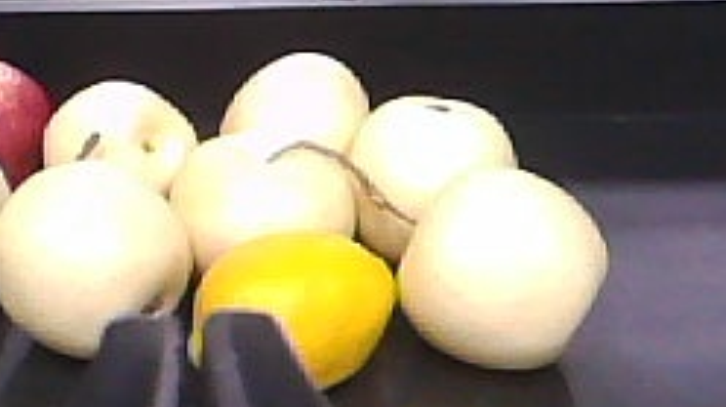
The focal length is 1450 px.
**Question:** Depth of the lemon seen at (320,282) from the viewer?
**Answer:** 0.57m

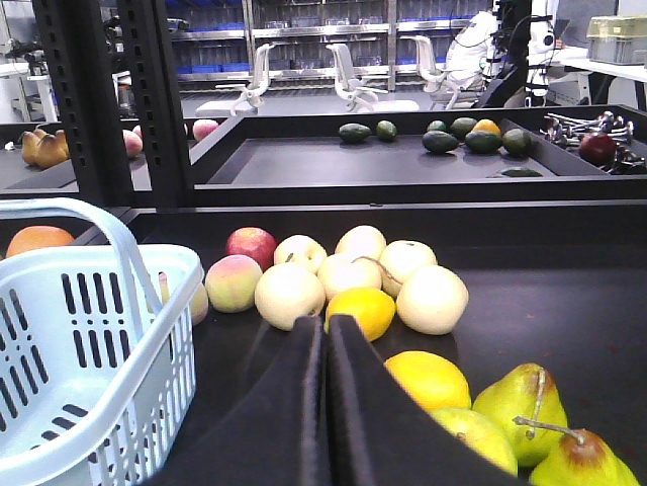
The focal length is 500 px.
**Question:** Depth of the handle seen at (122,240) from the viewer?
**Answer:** 0.33m

